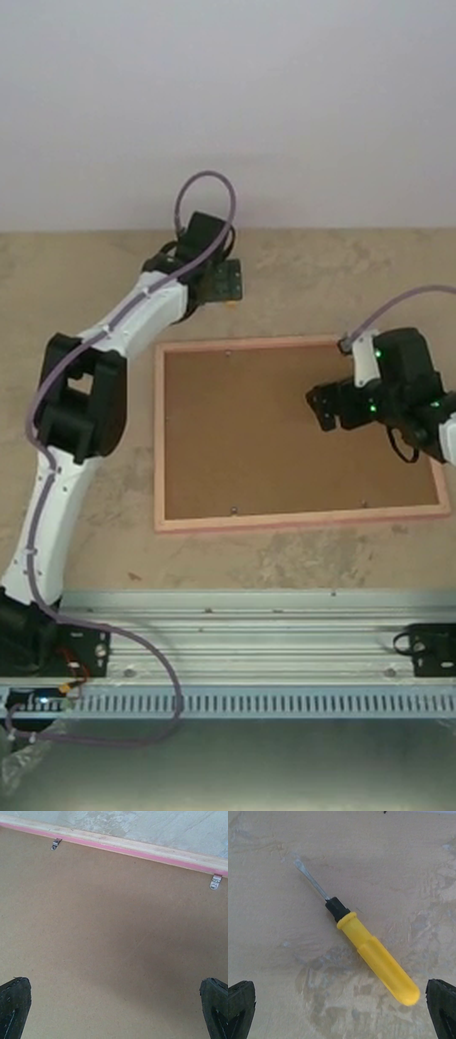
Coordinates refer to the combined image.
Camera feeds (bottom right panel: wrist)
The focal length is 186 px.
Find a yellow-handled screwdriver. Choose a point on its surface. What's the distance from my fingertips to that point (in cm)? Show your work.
Where the fingertips would meet: pixel (340, 991), depth ≈ 9.5 cm
Yellow-handled screwdriver: pixel (376, 958), depth ≈ 13.6 cm
Ahead = object depth - fingertip depth = 13.6 - 9.5 = 4.1 cm
Right of the fingertips ≈ 2.6 cm
Down from the fingertips ≈ -1.0 cm
Total distance = √(ahead² + right² + down²) = √(4.1² + 2.6² + (-1.0)²) = 5.0 cm
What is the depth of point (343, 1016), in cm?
13.9
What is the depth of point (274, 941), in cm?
15.3
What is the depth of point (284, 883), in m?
0.168
